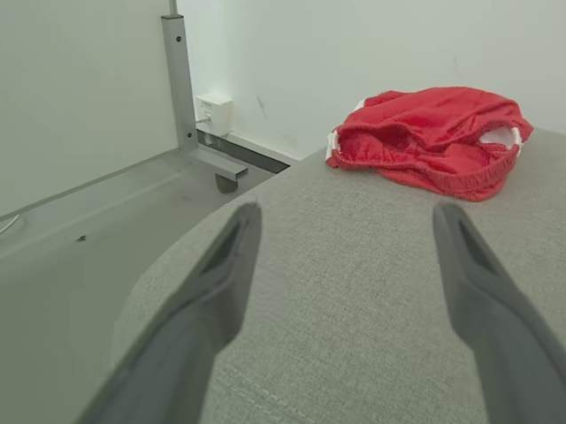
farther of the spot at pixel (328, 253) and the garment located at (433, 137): garment located at (433, 137)
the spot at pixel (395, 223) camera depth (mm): 324
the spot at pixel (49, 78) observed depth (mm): 780
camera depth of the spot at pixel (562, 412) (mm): 55
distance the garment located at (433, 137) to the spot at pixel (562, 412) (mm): 374
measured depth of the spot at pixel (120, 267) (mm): 815
